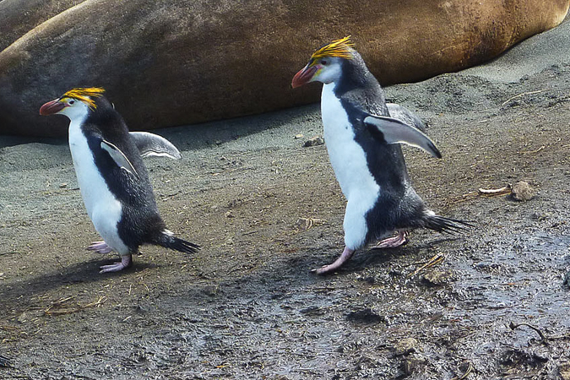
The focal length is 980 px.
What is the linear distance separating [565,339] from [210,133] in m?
3.24

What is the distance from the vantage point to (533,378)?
2.68m

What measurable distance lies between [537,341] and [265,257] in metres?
1.26

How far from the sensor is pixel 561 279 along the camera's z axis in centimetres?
317

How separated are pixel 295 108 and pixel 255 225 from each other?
1.72m

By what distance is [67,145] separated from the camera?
18.9 feet

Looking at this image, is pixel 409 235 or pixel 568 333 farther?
pixel 409 235

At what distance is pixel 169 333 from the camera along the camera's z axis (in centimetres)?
327

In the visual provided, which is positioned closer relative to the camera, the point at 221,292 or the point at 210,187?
the point at 221,292

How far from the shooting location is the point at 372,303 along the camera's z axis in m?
3.25

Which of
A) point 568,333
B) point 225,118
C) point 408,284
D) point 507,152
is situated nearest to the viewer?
point 568,333

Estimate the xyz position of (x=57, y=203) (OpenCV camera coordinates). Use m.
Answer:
(-1.16, 0.07, 5.00)

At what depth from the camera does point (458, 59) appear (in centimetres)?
583

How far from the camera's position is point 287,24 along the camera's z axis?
5543 mm

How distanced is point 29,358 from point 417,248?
4.70ft

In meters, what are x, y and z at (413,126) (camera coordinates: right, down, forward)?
(0.52, -0.26, 3.94)

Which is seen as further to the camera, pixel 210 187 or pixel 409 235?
pixel 210 187

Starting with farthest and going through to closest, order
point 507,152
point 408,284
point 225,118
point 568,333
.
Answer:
point 225,118 > point 507,152 > point 408,284 > point 568,333

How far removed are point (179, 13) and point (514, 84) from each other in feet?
6.49

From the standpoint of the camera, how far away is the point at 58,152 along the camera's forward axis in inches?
224

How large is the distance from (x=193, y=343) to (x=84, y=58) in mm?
3027

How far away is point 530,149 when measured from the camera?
4.45 meters

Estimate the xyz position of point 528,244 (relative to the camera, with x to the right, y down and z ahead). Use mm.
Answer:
(861, 193, 3449)
